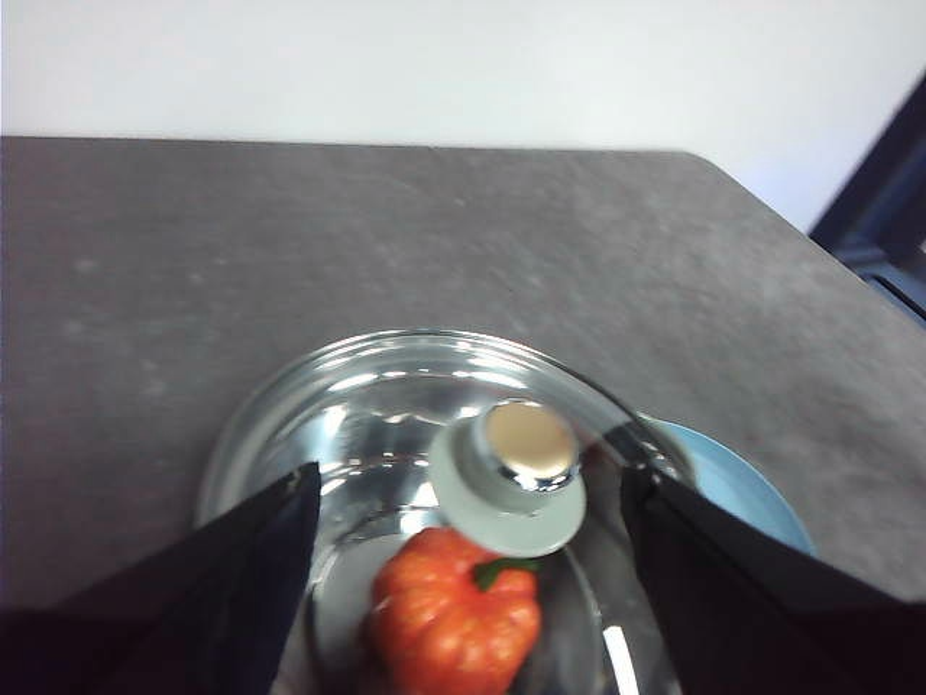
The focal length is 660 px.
move to the pumpkin located at (x=456, y=614) in tool frame: 0.8 cm to the left, 13.4 cm down, 11.0 cm forward.
